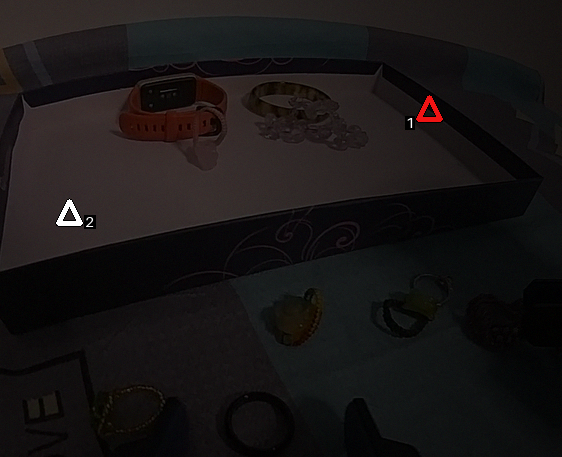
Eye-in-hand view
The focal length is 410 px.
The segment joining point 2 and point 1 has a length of 0.265 metres.
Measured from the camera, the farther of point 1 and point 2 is point 1.
